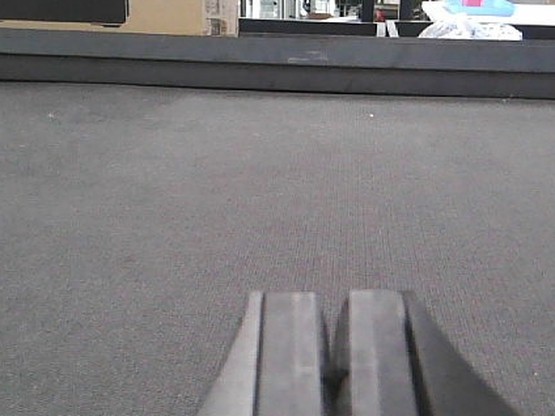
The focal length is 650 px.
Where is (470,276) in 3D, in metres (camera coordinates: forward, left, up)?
(0.450, -0.134, -0.048)

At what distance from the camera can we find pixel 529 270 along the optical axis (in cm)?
45.5

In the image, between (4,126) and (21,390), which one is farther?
(4,126)

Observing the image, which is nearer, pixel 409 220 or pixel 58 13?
pixel 409 220

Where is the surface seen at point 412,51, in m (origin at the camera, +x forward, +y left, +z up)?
(0.875, -0.185, 0.215)

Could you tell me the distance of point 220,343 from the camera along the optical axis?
0.384 m

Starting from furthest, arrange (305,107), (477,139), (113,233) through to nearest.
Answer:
(305,107) → (477,139) → (113,233)

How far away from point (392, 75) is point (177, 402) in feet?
2.147

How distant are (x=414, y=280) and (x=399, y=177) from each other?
194mm

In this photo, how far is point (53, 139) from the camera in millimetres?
730

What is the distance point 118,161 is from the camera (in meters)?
0.668

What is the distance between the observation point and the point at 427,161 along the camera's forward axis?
663 mm

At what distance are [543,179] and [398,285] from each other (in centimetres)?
25.7

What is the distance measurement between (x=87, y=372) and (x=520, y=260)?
0.298 m

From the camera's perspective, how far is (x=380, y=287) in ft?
1.445

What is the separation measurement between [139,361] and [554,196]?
39.3 centimetres

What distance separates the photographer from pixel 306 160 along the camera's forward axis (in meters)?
0.670

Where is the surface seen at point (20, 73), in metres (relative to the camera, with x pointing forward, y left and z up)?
(0.973, 0.370, 0.196)

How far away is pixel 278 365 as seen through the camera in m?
0.094

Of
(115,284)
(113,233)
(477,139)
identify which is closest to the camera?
(115,284)

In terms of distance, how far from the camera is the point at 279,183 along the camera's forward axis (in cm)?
61.1

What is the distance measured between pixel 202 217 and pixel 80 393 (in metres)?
0.216

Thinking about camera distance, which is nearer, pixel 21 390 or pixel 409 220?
pixel 21 390
